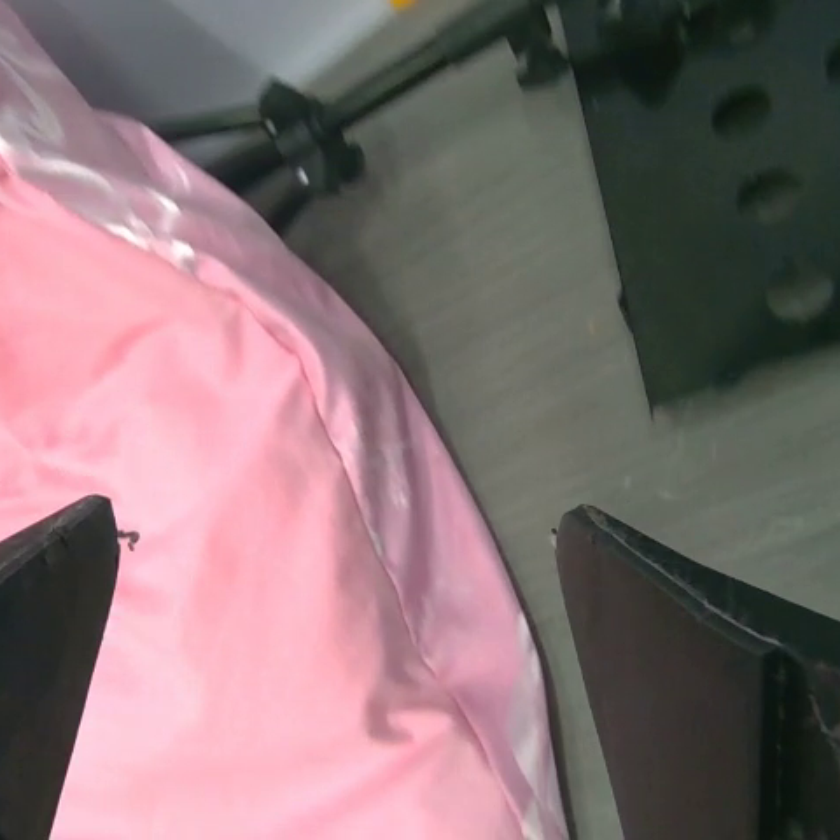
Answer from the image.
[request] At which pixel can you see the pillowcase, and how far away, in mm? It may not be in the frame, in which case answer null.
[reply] (196, 510), 376 millimeters
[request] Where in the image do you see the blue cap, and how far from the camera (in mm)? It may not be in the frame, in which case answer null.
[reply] null
